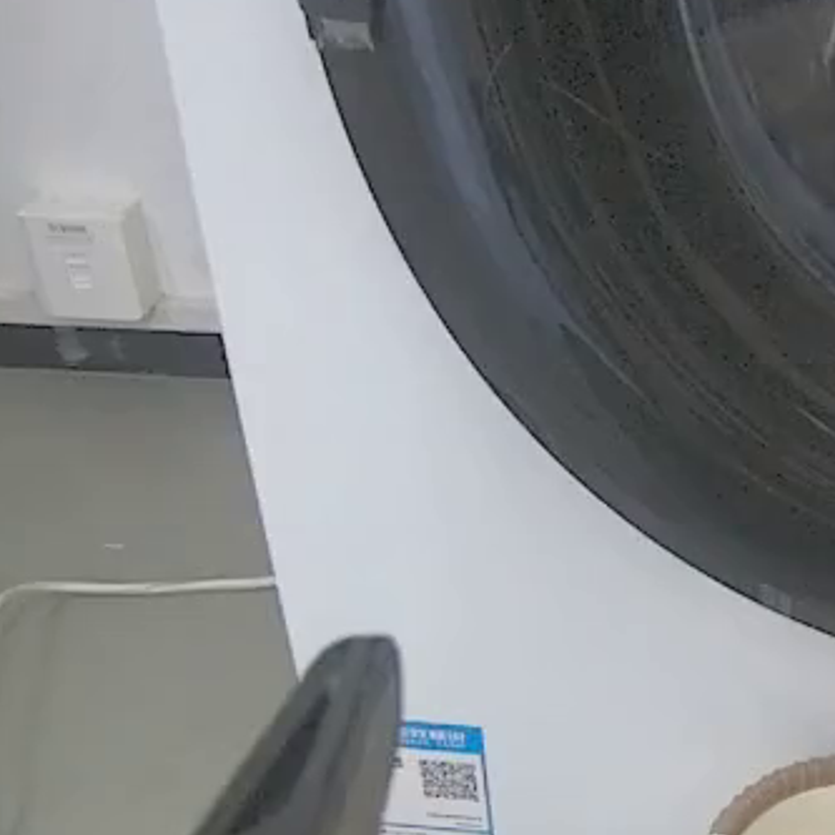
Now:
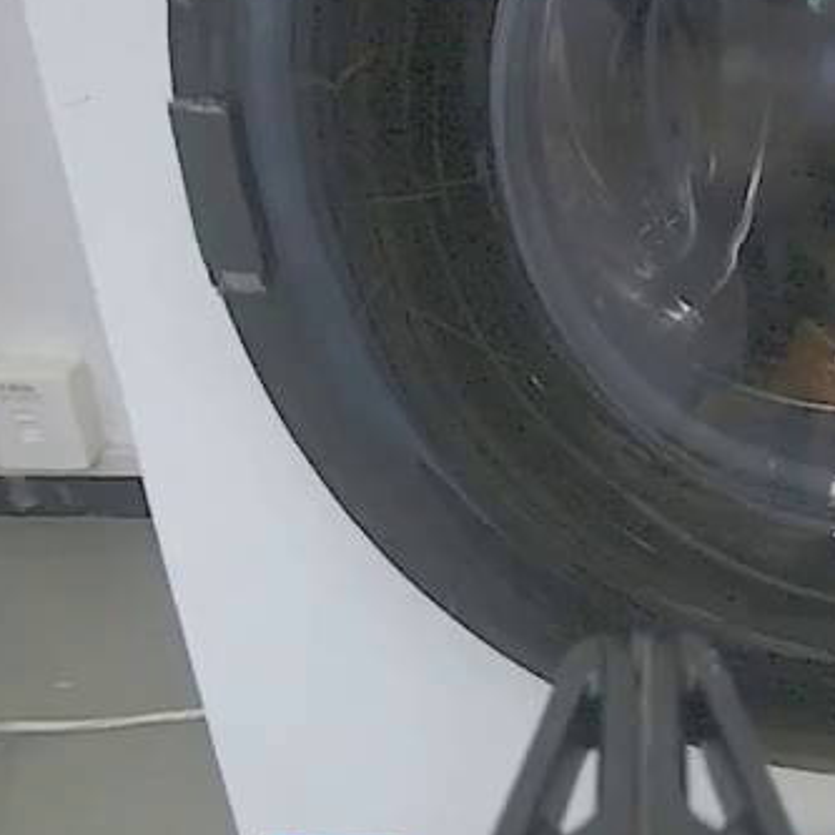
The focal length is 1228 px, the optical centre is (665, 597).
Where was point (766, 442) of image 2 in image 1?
out of view
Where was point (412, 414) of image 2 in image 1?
[538, 215]
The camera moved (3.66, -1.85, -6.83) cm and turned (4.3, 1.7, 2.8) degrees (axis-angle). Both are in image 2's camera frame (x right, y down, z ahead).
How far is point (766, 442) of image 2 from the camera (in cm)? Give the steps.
Match in image 1: out of view, so can't triangulate
Depth ≈ 49.7 cm
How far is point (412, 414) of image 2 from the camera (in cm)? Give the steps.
Match in image 1: (538, 215)
Lens distortion: small
With the camera's turn undone = (538, 215) rotated by (-4.3, -1.7, -2.8) degrees = (488, 320)
Shift in y = 320 - 414 = -94 px
Pixels from centre = 320 - 597 = -277 px
Depth = (focal length * move down - pixels from centre * move ahead) / shift = (1228 * (-1.85) - (-277) * (-6.83)) / (-94) = (-2271.8 - 1891.91) / (-94) = -4163.71 / (-94) = 44.3 cm
